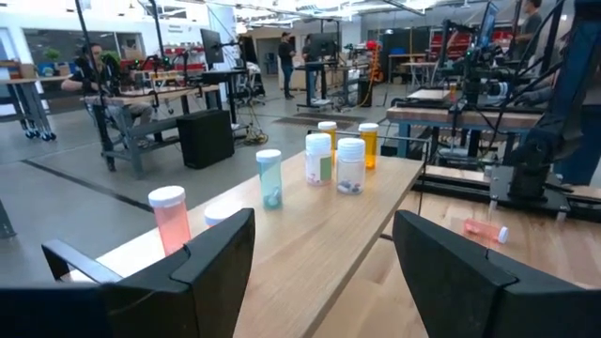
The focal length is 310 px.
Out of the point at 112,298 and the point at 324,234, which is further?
the point at 324,234

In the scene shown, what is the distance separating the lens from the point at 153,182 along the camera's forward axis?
3008 mm

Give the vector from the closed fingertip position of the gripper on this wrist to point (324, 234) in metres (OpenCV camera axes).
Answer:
(0.010, 0.039, 0.175)

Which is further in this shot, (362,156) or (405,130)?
(405,130)

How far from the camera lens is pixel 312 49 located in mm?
5133

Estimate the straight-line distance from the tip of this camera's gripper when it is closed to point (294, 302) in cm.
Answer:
12.1

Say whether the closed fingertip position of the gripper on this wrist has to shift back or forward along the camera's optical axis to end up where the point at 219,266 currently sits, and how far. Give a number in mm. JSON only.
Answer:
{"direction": "back", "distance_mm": 40}

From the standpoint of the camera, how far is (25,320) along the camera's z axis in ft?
0.113

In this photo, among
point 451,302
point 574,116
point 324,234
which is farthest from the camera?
point 574,116

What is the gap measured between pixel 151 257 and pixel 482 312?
0.263 m

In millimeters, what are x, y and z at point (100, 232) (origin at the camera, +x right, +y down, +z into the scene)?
(-1470, 444, 2199)

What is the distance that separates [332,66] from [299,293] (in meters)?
5.475

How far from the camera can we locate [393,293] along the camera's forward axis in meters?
0.404

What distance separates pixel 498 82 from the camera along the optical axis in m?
1.399

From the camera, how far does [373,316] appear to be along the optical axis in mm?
370

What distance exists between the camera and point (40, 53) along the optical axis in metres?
4.405

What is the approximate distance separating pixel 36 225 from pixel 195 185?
1.218 meters

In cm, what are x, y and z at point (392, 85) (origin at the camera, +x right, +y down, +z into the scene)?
(165.9, -158.6, 562.2)

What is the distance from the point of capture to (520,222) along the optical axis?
550mm

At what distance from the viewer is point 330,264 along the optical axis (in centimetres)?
24.4

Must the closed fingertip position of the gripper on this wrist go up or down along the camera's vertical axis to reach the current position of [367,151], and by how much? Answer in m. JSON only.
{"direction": "up", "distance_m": 0.047}

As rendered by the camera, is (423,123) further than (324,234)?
Yes

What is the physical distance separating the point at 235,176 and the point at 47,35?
12.902 ft

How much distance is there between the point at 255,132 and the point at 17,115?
11.903 ft

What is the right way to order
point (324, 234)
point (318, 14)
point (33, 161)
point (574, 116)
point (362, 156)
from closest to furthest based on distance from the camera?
point (324, 234), point (362, 156), point (574, 116), point (33, 161), point (318, 14)

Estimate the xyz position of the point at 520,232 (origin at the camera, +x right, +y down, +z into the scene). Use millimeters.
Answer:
(378, 105, 521)

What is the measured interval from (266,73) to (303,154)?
551.0 centimetres
